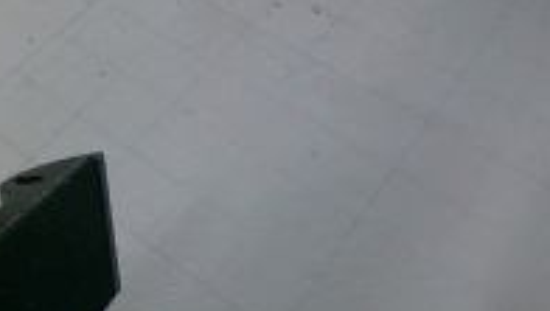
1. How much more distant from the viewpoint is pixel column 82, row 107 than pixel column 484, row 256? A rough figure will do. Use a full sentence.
Taking pixel column 484, row 256 as the reference, pixel column 82, row 107 is farther away by 4 centimeters.
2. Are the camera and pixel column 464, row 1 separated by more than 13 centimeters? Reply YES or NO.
YES
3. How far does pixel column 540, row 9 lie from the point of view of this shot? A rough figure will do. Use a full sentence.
The camera sees pixel column 540, row 9 at a depth of 20 centimeters.
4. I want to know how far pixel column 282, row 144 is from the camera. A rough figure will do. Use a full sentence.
The camera's distance to pixel column 282, row 144 comes out to 19 centimeters.
